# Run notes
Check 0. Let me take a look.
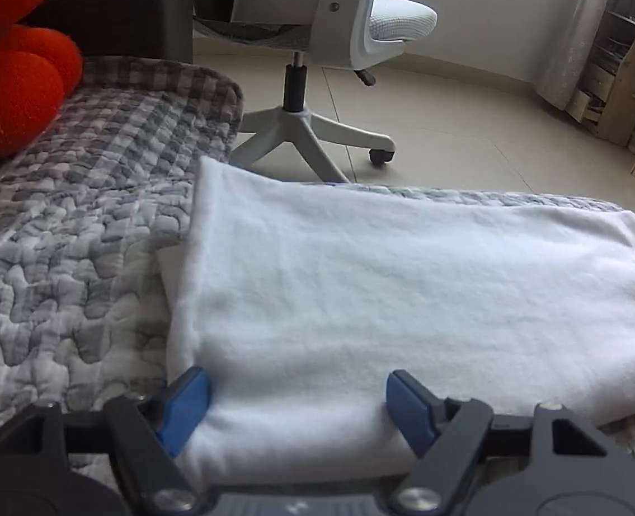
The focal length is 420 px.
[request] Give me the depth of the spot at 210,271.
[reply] approx. 18.5 cm
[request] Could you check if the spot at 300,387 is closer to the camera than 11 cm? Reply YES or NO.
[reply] NO
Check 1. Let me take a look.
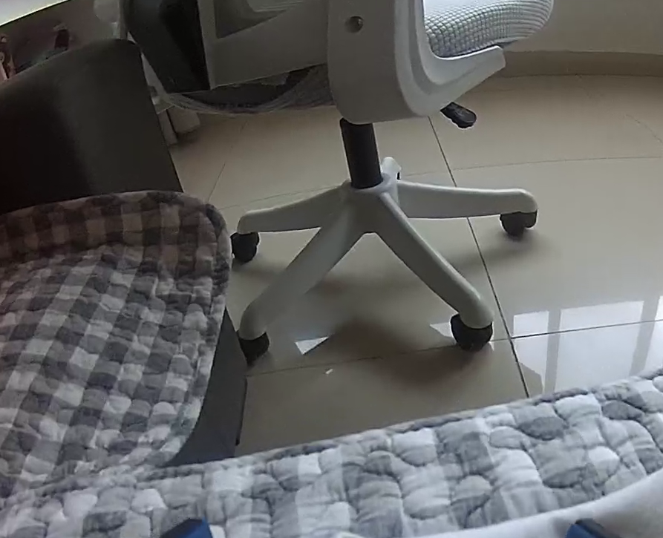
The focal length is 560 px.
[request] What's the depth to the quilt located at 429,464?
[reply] approx. 18.0 cm
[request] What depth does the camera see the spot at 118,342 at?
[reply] approx. 36.5 cm
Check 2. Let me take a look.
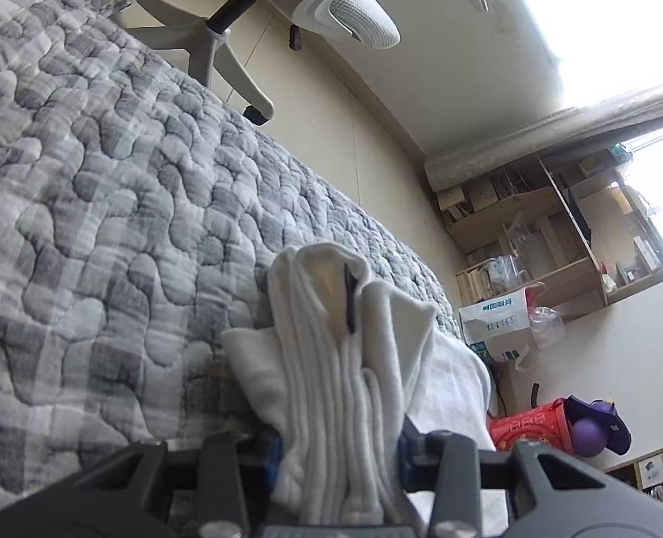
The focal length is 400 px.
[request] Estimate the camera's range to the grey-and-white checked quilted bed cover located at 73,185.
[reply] approx. 12.4 cm
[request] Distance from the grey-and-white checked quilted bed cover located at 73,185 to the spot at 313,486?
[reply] approx. 13.1 cm
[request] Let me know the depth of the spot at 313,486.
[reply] approx. 9.8 cm
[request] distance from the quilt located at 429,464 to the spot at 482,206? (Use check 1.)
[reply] approx. 80.4 cm
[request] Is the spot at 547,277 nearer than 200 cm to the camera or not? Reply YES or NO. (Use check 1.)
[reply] YES
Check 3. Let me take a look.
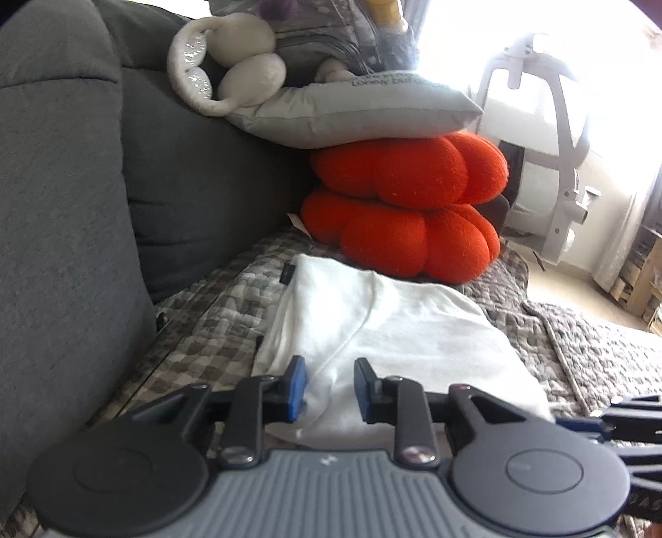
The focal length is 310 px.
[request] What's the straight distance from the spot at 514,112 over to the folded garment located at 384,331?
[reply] approx. 95.0 cm
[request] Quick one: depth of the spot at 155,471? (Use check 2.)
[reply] approx. 7.2 cm
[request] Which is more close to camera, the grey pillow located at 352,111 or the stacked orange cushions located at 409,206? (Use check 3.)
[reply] the grey pillow
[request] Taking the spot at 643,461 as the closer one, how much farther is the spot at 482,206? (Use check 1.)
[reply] approx. 77.6 cm
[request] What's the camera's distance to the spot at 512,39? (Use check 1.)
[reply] approx. 62.5 cm
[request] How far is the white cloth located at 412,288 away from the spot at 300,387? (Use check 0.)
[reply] approx. 8.3 cm
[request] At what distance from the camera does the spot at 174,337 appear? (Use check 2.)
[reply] approx. 13.5 cm
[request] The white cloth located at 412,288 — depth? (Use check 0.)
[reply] approx. 20.9 cm
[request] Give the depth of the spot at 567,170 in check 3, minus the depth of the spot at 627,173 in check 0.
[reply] -91.0 cm
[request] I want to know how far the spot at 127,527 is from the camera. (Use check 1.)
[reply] approx. 17.6 cm
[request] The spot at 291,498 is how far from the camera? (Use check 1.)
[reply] approx. 17.9 cm
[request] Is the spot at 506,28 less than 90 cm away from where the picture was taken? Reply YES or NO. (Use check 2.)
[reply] NO
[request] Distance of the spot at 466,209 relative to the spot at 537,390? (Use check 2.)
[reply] approx. 111.3 cm
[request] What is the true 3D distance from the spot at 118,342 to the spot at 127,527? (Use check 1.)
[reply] approx. 20.6 cm
